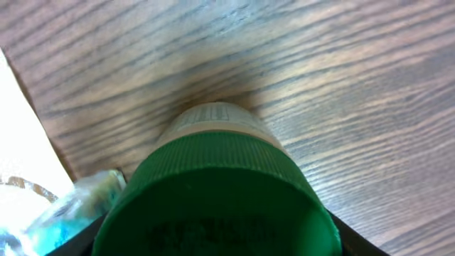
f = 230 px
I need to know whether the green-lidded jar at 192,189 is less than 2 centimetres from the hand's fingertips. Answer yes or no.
no
